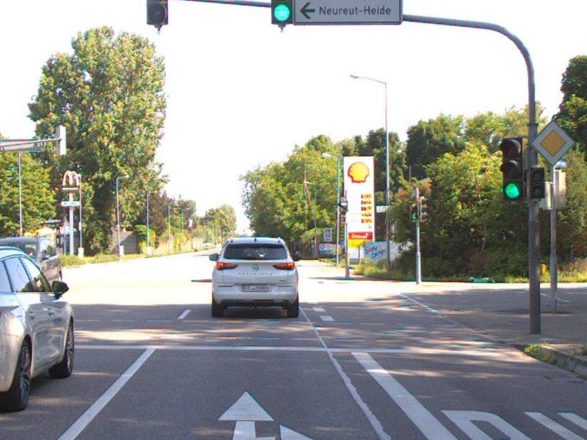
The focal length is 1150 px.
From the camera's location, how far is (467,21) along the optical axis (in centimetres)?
2106

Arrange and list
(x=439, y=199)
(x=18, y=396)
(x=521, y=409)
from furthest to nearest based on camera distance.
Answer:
(x=439, y=199), (x=521, y=409), (x=18, y=396)

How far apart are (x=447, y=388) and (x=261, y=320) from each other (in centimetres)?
1043

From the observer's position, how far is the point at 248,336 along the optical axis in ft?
61.6

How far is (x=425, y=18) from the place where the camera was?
21018 millimetres

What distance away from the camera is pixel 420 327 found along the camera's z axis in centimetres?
2133

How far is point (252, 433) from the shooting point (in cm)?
931

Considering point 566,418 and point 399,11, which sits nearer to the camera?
point 566,418

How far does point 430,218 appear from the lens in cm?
4870

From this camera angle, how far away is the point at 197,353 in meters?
15.8

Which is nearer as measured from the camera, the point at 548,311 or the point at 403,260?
the point at 548,311

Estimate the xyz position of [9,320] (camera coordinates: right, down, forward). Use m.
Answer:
(-2.48, 0.84, 9.99)

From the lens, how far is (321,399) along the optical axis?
11.4 metres

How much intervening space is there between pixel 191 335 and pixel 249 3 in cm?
600

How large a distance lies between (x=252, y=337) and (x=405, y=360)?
3.64m

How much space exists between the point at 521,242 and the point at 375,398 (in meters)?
35.9

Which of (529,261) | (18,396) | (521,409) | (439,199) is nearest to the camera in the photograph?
(18,396)

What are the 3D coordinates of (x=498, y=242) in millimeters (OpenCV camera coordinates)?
(8356, 853, 46941)

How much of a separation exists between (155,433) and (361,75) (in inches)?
1677

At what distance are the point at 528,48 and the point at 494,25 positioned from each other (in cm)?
74

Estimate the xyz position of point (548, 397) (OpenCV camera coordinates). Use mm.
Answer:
(2635, 1754, 11889)

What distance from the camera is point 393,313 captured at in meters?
25.4
